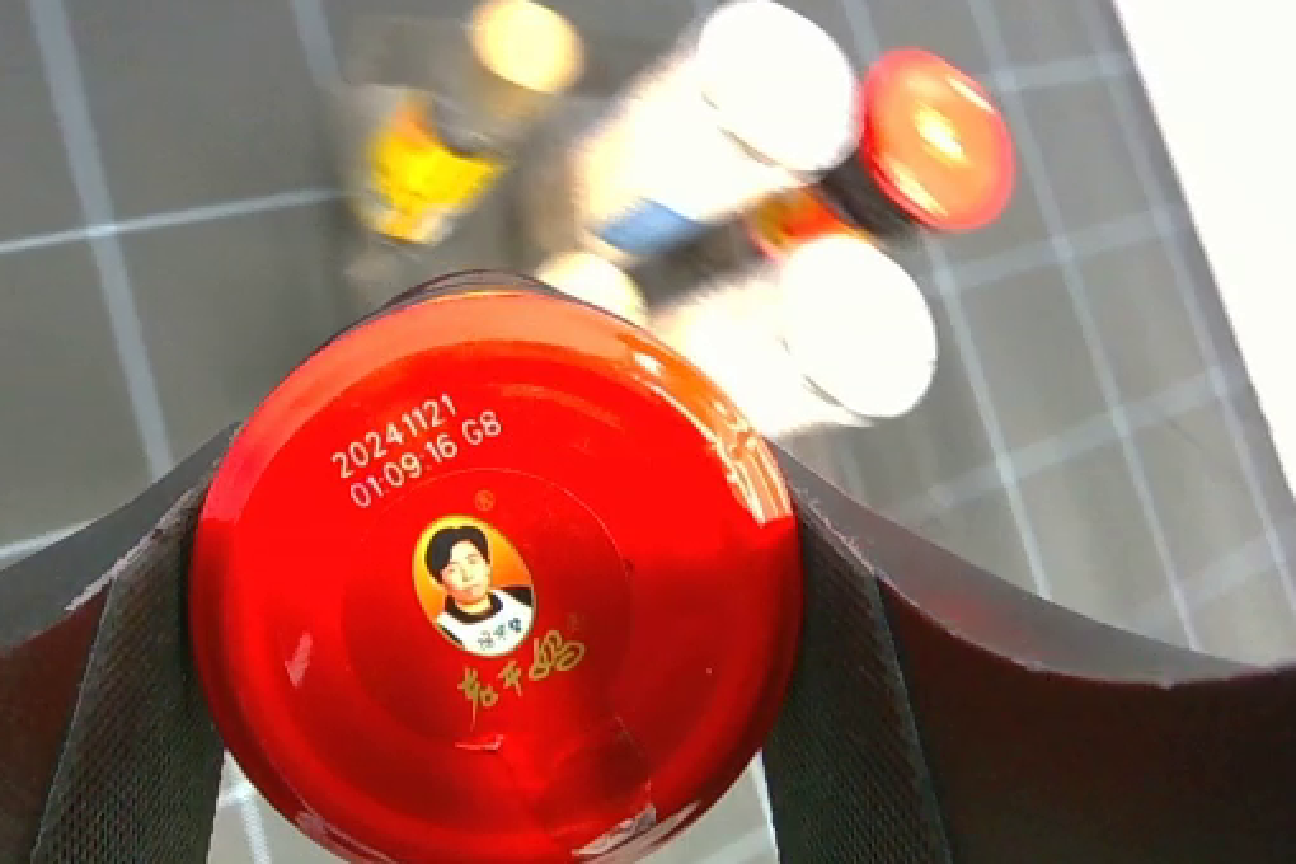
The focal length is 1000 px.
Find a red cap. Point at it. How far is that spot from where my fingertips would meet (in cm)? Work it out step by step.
Where the fingertips would meet: pixel (493, 453), depth: about 14.9 cm
Red cap: pixel (499, 555), depth: about 10.4 cm
Forward = object depth - fingertip depth = 10.4 - 14.9 = -4.5 cm
Right of the fingertips: about 0.2 cm
Down from the fingertips: about 0.5 cm
Distance = sqrt(forward^2 + right^2 + down^2) = sqrt((-4.5)^2 + 0.2^2 + 0.5^2) = 4.5 cm
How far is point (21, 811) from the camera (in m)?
0.068
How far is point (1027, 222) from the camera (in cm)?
59.4
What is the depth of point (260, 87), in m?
0.417
